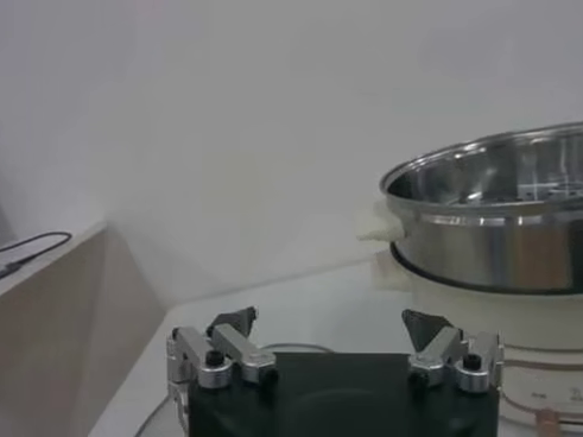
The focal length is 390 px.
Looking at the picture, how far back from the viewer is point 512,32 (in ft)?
2.043

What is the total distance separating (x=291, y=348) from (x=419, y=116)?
0.444 m

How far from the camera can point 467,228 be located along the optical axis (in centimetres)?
30.4

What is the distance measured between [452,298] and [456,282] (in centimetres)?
2.0

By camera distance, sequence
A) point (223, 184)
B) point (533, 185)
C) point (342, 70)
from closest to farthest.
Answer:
1. point (533, 185)
2. point (342, 70)
3. point (223, 184)

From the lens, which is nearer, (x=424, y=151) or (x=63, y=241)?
(x=63, y=241)

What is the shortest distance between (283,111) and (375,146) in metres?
0.177

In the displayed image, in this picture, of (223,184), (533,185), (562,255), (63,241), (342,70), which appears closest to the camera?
(562,255)

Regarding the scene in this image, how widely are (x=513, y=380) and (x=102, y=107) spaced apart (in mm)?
739

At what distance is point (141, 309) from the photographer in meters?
0.829

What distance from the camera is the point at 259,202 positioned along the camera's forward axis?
2.432 ft

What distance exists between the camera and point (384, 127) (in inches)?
26.96

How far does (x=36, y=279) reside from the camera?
2.679 ft

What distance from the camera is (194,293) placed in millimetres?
807

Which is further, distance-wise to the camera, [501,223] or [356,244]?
[356,244]

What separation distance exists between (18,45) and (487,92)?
31.90 inches

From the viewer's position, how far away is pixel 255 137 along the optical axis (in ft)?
2.322

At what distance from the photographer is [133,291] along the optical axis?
32.17 inches

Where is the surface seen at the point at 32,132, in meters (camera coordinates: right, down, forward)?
(-0.468, -0.156, 0.736)

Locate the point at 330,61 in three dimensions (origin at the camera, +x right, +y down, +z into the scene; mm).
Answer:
(68, -268, 662)

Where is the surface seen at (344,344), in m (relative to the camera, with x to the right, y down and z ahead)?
(0.076, 0.177, 0.544)

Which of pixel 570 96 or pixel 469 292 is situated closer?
pixel 469 292

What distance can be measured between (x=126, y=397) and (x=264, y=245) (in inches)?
13.19
